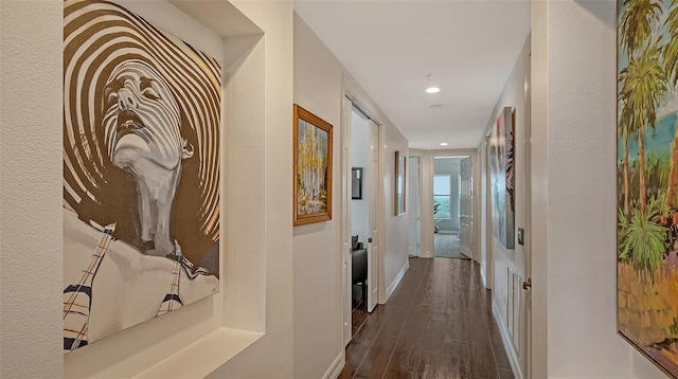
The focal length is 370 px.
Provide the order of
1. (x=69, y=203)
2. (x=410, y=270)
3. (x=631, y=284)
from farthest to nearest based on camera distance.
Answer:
(x=410, y=270)
(x=631, y=284)
(x=69, y=203)

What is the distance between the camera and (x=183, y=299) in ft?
4.08

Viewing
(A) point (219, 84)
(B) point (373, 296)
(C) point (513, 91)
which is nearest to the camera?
(A) point (219, 84)

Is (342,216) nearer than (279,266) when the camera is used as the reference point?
No

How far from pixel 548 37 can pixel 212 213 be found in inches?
54.2

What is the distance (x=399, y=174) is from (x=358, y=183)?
1.34m

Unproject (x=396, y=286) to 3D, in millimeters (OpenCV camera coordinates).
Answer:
(879, 1475, 5609)

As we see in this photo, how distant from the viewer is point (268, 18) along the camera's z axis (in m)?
1.55

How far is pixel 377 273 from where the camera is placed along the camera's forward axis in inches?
183

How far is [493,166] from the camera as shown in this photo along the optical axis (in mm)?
4125

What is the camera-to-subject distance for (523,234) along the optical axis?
8.23 ft

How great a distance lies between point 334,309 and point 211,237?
1.72 metres

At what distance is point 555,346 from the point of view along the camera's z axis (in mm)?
1283

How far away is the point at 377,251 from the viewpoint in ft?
15.3

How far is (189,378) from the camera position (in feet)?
3.70

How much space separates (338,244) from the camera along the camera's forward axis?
9.56 ft

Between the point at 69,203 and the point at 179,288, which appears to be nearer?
the point at 69,203

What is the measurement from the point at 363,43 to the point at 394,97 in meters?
1.49

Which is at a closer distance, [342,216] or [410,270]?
[342,216]

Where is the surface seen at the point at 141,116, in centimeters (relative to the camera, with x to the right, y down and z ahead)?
(-58, -21, 109)

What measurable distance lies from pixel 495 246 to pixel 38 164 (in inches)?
177

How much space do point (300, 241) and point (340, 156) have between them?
964 mm

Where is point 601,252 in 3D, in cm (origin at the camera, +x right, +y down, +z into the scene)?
(90, 22, 126)
